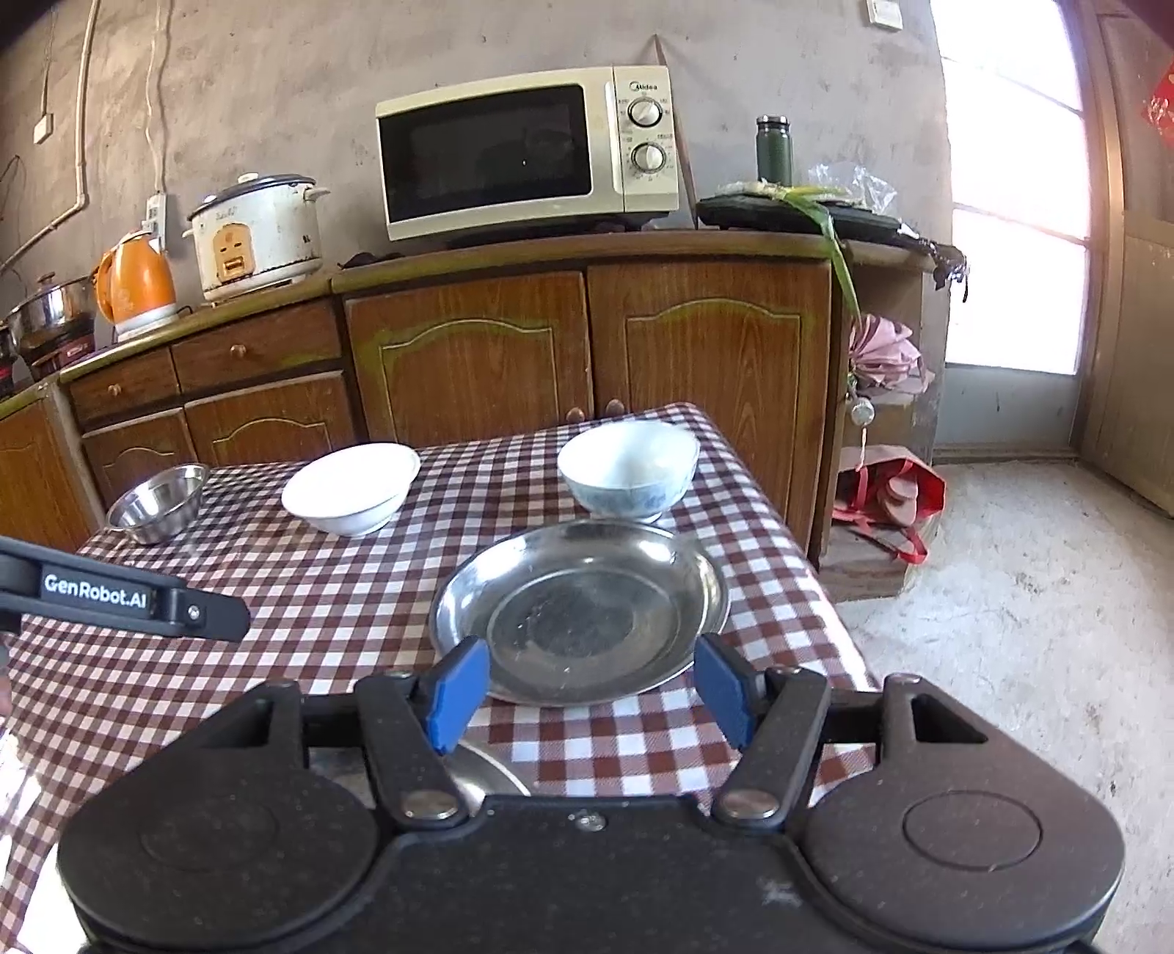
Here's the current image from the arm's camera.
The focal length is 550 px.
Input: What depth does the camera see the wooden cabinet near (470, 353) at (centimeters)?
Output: It's roughly 78.2cm from the lens.
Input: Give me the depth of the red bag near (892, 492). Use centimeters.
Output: Approximately 103.6cm.
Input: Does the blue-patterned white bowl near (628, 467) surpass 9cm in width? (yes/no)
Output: Yes
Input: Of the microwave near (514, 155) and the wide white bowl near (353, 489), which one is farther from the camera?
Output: Probably the microwave.
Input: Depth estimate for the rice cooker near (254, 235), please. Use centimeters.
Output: Looks like 77.8cm.
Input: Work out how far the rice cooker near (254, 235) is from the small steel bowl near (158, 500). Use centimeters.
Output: Somewhere around 53.8cm.
